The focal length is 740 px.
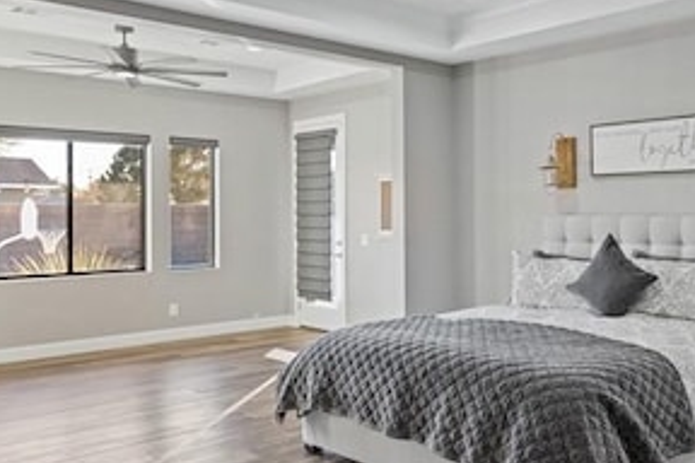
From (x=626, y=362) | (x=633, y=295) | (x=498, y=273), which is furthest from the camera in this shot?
(x=498, y=273)

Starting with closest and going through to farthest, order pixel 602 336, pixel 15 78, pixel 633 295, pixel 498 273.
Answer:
pixel 602 336 < pixel 633 295 < pixel 498 273 < pixel 15 78

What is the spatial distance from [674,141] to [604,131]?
592 mm

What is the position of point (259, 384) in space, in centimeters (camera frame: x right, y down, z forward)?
(-64, 120, 603)

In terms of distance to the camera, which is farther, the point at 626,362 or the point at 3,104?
the point at 3,104

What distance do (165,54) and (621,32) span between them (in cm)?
436

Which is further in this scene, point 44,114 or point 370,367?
point 44,114

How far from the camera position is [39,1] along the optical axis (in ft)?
15.2

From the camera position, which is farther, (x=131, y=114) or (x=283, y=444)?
(x=131, y=114)

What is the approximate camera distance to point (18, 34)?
683 cm

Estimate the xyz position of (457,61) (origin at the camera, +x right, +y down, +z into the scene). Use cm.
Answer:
(98, -149, 636)

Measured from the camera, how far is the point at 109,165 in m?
8.07

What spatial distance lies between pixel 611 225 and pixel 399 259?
1940mm

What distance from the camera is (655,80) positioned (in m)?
4.95

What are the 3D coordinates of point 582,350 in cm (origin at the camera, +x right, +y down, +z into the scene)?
(112, 57, 335)

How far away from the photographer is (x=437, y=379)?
11.0ft

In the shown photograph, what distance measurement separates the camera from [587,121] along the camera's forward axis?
543 centimetres

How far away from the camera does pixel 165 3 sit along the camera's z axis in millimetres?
4923

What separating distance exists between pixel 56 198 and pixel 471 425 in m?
5.82

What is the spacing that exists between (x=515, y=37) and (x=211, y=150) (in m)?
4.16

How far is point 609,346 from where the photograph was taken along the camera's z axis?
3.41 m

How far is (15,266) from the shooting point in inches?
299

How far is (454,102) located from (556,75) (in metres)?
1.15
